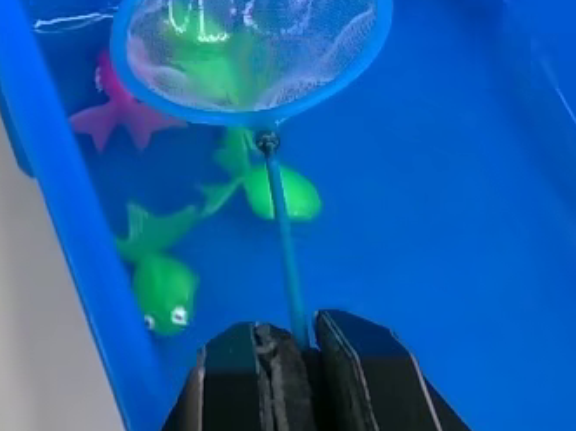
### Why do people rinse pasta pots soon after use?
Rinsing early stops starch from drying on and becoming hard to scrub off.

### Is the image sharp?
No, the image looks soft and somewhat blurry.

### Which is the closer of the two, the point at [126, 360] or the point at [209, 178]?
The closer one is the point at [126, 360].

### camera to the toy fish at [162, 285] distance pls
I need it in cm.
Looks like 18.7 centimeters.

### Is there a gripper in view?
Yes, at the bottom edge.

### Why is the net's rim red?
It isn't red; the rim is blue.

